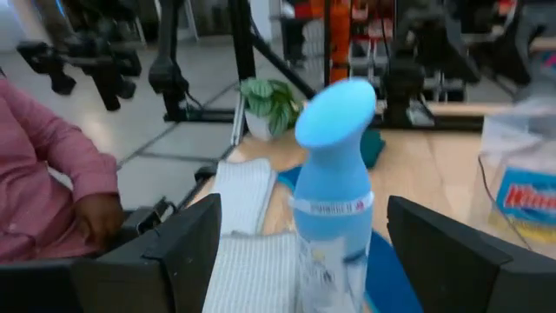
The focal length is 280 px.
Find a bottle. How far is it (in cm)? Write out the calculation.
Position in the image: (333, 195)
Edges: (294, 194), (373, 197)
Apparent span = √((373 − 294)² + (197 − 194)²) = 79 px
True span ≈ 5.4 cm
Depth = focal length × true span ÷ apparent span = 280 × 5.4 ÷ 79 = 19.1 cm
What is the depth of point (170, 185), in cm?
206.1
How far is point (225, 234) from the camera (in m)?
0.385
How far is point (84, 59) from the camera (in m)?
0.515
